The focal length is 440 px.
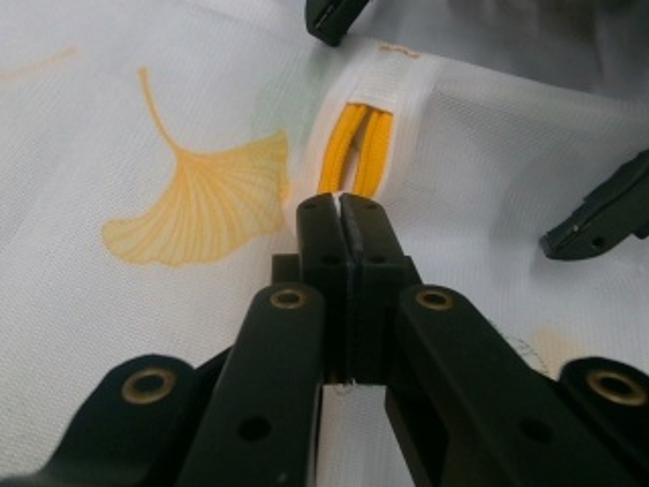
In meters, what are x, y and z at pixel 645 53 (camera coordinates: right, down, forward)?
(0.114, -0.067, 0.160)

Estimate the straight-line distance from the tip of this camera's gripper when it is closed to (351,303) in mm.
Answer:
32

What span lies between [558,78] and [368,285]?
12.4 cm

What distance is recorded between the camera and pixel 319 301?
0.072m

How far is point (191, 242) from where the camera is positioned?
110 millimetres

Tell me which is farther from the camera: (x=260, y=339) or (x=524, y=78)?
(x=524, y=78)

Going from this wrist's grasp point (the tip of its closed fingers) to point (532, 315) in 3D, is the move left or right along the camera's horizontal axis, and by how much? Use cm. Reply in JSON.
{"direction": "right", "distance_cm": 5.3}

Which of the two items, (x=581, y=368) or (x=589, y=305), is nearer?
(x=581, y=368)

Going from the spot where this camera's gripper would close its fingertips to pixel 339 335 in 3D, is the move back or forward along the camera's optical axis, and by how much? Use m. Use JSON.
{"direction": "back", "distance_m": 0.030}

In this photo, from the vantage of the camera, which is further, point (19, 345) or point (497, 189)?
point (497, 189)

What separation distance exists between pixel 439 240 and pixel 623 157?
66 millimetres

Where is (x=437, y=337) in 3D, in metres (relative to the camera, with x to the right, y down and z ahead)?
(0.016, 0.014, 0.065)

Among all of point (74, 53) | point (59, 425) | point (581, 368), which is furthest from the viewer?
point (74, 53)

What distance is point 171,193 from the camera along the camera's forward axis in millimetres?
114

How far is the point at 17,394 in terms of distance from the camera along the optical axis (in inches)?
3.61

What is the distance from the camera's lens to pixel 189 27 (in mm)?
135

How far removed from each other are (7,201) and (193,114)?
5.2 cm

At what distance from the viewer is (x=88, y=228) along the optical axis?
0.349 ft

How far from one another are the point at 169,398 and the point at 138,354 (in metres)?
0.050

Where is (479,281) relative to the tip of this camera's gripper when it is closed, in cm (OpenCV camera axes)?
(3.8, 0.8, 1.3)

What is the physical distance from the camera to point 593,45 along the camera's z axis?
163 millimetres

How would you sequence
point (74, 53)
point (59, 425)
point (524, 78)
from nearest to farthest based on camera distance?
point (59, 425), point (74, 53), point (524, 78)

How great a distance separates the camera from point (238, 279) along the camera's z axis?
0.109m

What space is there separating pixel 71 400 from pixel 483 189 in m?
0.122

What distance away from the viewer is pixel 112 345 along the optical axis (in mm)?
99

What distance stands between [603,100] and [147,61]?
0.139m

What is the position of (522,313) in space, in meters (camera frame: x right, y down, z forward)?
(0.055, 0.019, 0.124)
